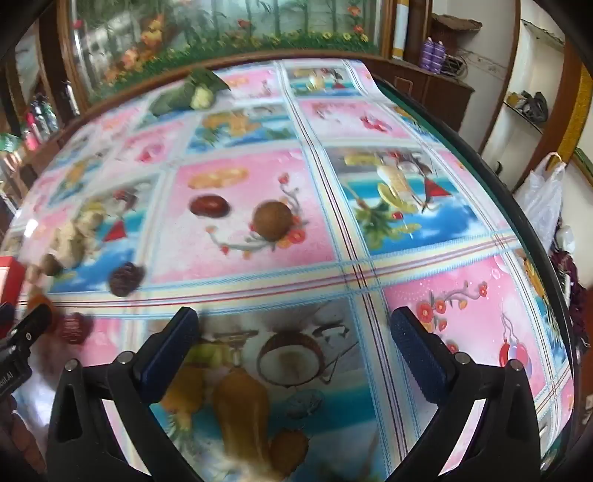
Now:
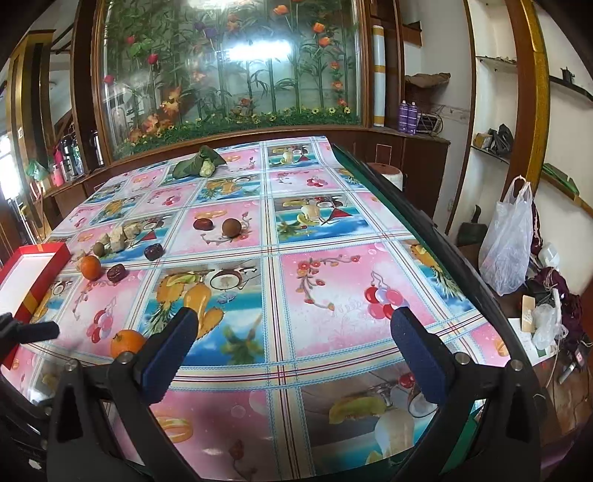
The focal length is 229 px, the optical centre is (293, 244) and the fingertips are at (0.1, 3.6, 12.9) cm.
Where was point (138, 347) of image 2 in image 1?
out of view
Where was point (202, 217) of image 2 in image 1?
[208, 191]
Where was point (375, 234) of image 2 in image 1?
[489, 236]
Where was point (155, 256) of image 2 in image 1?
[130, 287]
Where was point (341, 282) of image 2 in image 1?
[476, 342]
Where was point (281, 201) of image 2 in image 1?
[338, 154]
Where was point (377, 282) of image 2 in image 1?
[508, 334]
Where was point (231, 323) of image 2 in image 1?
[326, 457]
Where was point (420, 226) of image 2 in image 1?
[522, 220]
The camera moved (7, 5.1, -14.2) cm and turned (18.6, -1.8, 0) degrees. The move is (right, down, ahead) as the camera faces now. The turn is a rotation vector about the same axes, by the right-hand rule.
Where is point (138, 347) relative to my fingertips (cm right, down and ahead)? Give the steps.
Match in image 1: out of view, so can't triangulate
Depth ≈ 12.9 cm
Right of the camera ≈ -11.6 cm
Down from the camera ≈ 7.7 cm
Offset = (right, down, depth) - fingertips = (-11.6, 7.7, 12.9) - (0.1, 3.6, 12.9) = (-11.7, 4.1, 0.0) cm
Between the fingers? no
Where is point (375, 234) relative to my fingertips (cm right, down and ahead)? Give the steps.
Match in image 1: (489, 236)
Lens distortion: too large to triangulate
Depth ≈ 27.5 cm
Right of the camera ≈ 10.4 cm
Down from the camera ≈ -1.3 cm
Offset = (right, down, depth) - fingertips = (10.4, -1.3, 27.5) - (0.1, 3.6, 12.9) = (10.3, -4.9, 14.6) cm
Between the fingers? no
